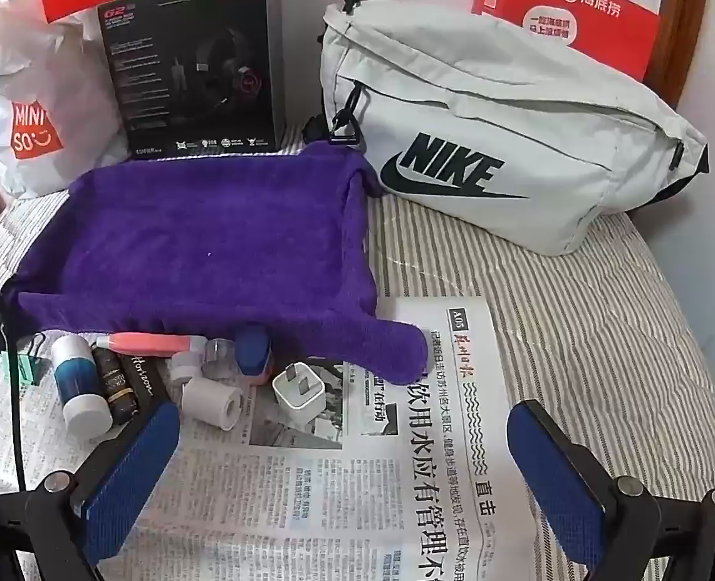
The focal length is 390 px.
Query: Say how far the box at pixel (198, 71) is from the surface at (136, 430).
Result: roughly 16.7 in
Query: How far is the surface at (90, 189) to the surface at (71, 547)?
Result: About 17.6 in, straight-line.
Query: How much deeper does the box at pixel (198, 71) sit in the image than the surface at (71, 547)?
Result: About 12.7 in.
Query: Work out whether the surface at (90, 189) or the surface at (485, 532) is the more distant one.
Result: The surface at (90, 189) is further.
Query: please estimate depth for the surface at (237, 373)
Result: 10.2 in.
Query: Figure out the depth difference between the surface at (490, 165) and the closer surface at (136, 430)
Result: Around 9.0 in, I think.
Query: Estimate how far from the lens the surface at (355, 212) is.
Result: Somewhere near 13.0 in.
